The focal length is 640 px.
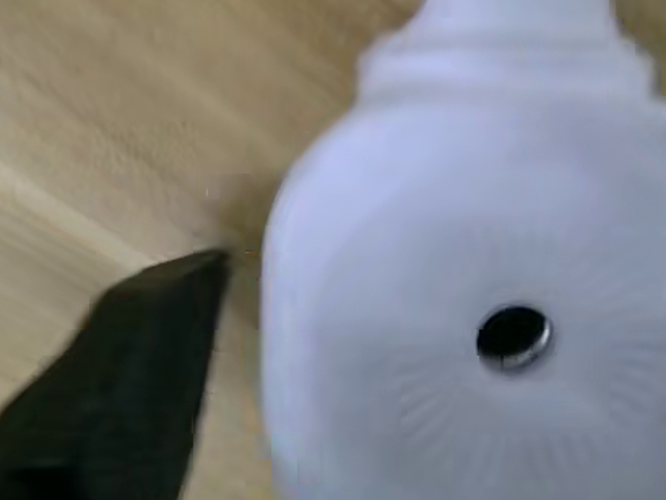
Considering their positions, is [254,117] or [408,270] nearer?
[408,270]

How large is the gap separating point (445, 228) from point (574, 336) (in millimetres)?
19

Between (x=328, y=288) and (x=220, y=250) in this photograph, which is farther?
(x=220, y=250)

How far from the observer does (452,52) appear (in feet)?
0.218

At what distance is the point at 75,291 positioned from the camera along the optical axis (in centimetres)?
10.8

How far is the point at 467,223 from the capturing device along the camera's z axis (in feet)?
0.214

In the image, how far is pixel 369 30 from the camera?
3.76 inches

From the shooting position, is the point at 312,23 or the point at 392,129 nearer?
the point at 392,129

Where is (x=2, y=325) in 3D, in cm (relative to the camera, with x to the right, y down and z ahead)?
(-5.3, 1.2, 11.0)

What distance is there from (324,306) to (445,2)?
3.6cm

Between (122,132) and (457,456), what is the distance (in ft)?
0.226

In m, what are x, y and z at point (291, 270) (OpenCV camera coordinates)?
(-0.004, 0.002, 0.069)

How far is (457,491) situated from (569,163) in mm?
39

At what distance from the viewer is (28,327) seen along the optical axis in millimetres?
110

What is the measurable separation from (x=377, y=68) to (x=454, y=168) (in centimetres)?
1.6

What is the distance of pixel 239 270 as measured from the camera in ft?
0.344

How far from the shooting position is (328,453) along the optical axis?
7.2 centimetres

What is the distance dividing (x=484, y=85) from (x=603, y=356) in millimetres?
33

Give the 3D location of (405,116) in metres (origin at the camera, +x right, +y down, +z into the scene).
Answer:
(0.007, -0.014, 0.064)

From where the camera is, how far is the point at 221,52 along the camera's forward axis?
9.7 cm

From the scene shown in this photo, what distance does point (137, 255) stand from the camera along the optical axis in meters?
0.106
